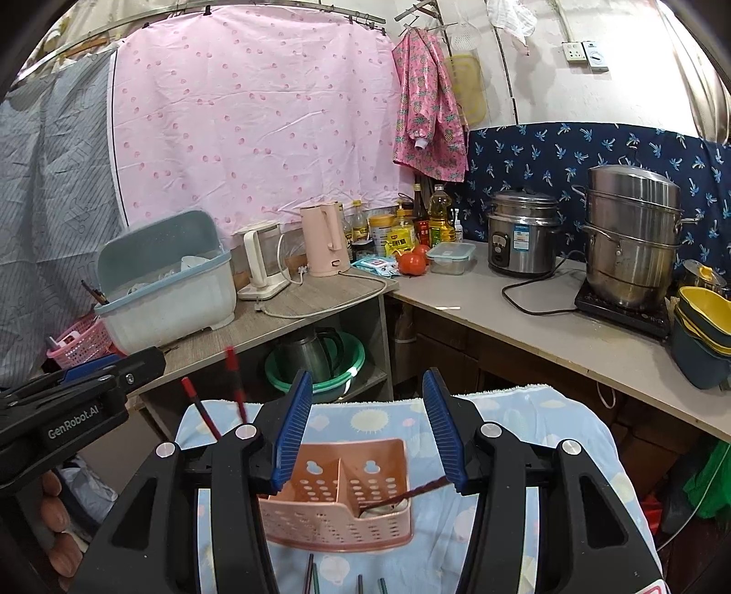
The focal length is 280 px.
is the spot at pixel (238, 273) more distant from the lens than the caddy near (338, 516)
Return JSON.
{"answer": true}

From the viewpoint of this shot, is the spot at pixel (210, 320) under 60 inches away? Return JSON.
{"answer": true}

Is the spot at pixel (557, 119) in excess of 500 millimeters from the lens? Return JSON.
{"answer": true}

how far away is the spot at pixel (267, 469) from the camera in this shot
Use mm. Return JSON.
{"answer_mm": 65}

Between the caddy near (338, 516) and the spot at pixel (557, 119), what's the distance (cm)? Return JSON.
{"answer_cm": 131.1}

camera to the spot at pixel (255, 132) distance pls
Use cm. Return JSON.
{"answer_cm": 78.0}

